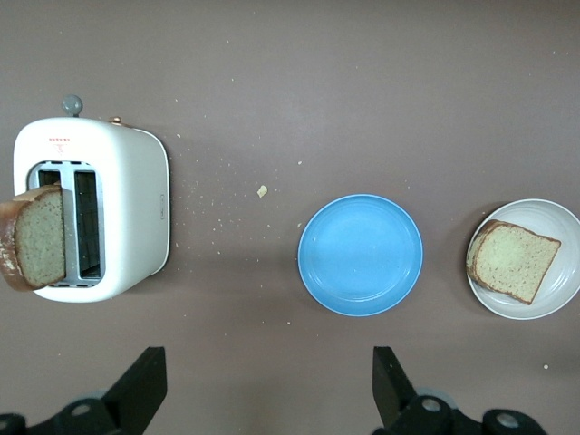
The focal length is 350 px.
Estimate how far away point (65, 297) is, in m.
0.419
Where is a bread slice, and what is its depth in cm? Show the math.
Location: (510, 258)
Opposite edges: (497, 291), (522, 227)
Size in the image = sqrt((522 - 497)^2 + (291 - 227)^2) = 69 px
Real size: about 10.8 cm
Depth = focal length * real size / size in the image = 350 * 10.8 / 69 = 54.8 cm
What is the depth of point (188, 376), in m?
0.606
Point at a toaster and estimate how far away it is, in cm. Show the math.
Location: (110, 167)
Opposite edges: (90, 118), (93, 301)
Size in the image = sqrt((93 - 90)^2 + (301 - 118)^2) = 183 px
Real size: about 21.6 cm
Depth = focal length * real size / size in the image = 350 * 21.6 / 183 = 41.3 cm
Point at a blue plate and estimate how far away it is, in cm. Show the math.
Location: (361, 246)
Opposite edges: (298, 255), (422, 255)
Size in the image = 422 - 298 = 124 px
Real size: about 19.6 cm
Depth = focal length * real size / size in the image = 350 * 19.6 / 124 = 55.3 cm
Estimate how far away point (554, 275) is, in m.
0.575
